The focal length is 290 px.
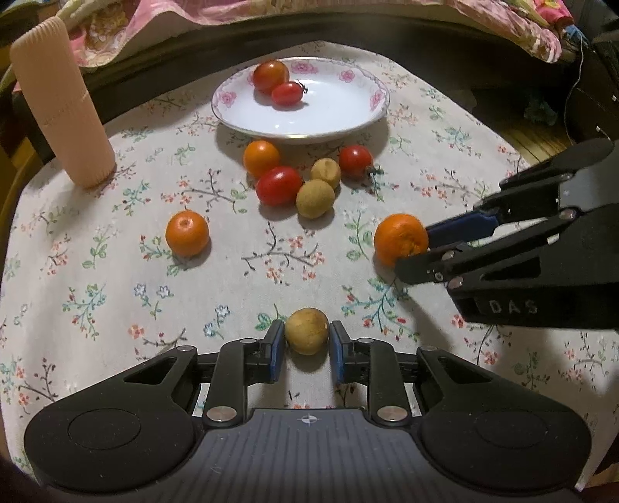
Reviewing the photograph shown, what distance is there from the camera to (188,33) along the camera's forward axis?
266 millimetres

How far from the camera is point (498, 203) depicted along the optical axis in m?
0.14

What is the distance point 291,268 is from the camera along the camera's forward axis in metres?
0.20

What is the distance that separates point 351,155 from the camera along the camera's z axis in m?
0.22

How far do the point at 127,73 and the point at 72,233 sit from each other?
0.23 meters

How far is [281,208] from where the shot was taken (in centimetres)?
22.2

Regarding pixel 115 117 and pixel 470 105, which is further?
pixel 470 105

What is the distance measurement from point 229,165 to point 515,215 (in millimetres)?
230

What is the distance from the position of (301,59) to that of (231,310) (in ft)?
1.03

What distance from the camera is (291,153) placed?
25.5cm

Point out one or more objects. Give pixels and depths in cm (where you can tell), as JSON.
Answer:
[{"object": "floral tablecloth", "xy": [115, 293], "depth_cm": 17.9}, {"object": "small tan longan", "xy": [307, 336], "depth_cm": 14.1}, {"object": "white floral plate", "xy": [332, 115], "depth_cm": 27.8}, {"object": "tall ribbed pink cup", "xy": [62, 104]}]

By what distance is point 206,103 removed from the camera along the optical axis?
308 mm

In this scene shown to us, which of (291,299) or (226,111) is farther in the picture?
(226,111)

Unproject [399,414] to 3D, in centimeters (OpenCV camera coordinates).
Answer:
(2.2, 3.6, 6.0)

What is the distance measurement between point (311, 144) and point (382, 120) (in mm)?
92

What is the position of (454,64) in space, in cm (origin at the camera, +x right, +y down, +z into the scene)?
(33.3, -45.1, 48.6)

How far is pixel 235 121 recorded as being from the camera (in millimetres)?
259

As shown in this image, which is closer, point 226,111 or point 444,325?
point 444,325
